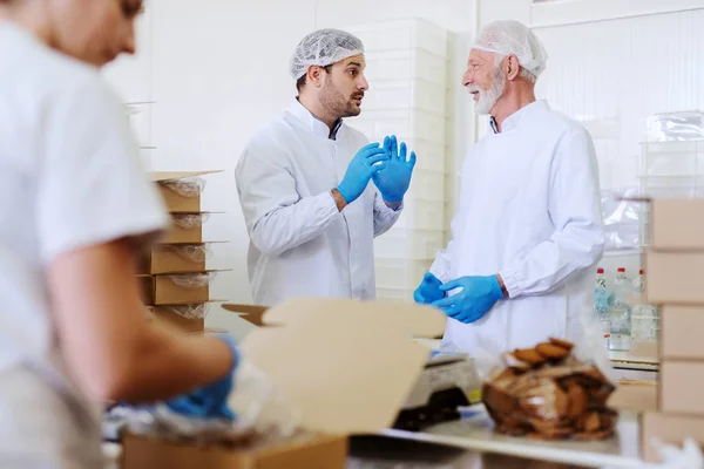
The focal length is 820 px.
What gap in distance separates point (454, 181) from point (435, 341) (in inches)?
69.7

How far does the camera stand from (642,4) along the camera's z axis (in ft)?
11.6

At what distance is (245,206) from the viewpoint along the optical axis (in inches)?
103

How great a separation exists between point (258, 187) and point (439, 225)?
60.3 inches

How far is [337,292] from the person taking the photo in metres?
2.66

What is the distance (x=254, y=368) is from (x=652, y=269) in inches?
20.8

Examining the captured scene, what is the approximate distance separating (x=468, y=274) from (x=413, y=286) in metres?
1.22

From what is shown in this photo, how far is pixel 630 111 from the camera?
356 cm

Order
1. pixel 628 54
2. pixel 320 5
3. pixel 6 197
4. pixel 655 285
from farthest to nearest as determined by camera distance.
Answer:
pixel 320 5 > pixel 628 54 > pixel 655 285 > pixel 6 197

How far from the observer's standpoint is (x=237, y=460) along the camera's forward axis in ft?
2.74

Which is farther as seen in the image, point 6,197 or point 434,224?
point 434,224

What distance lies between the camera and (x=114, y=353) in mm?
680

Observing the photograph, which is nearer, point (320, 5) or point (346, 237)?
point (346, 237)

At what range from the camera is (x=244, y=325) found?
432 cm

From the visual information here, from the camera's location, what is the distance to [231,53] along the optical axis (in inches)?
179

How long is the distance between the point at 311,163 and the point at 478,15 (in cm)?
155

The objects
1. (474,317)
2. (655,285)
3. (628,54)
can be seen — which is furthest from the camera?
(628,54)

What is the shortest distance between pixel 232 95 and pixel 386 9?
1.00 metres

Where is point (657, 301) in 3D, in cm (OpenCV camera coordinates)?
(39, 9, 105)

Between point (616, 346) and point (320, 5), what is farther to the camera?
point (320, 5)

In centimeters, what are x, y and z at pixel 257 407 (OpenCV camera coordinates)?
(-11, 20, 96)

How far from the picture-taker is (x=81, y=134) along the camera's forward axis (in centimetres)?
70

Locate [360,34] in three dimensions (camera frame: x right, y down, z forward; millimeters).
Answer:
(41, -940, 3838)
